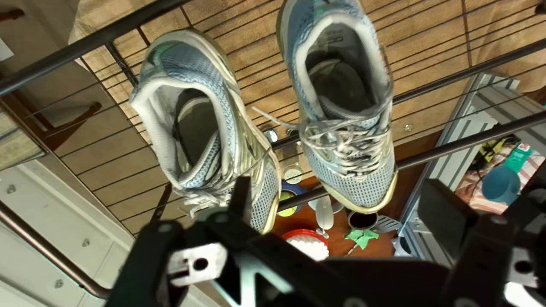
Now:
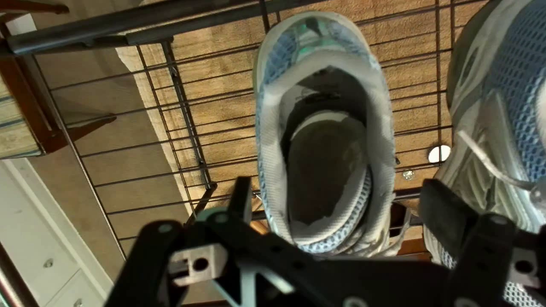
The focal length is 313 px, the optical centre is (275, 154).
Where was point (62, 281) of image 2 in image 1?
[101, 254]
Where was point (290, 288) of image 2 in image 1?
on the gripper
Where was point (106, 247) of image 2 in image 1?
[130, 219]
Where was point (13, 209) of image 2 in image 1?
[40, 205]
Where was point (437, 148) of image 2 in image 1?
hidden
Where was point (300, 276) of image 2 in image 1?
on the gripper
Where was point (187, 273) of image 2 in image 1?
on the gripper
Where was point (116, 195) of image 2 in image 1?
[124, 174]
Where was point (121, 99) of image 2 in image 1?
[100, 87]
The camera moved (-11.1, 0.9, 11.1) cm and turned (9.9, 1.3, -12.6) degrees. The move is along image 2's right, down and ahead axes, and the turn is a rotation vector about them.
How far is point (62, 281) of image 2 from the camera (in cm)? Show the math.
Same point in image 1: (101, 254)
Lens distortion: small
Without the rotation = (101, 254) rotated by (-9.9, -1.3, 12.6) degrees = (55, 273)
Shift in y = 273 - 281 = -8 px, too small to triangulate
Estimated depth ~ 150.5 cm
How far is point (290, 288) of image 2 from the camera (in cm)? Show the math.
Same point in image 1: it moves with the camera, so can't triangulate
Estimated depth ~ 7.8 cm
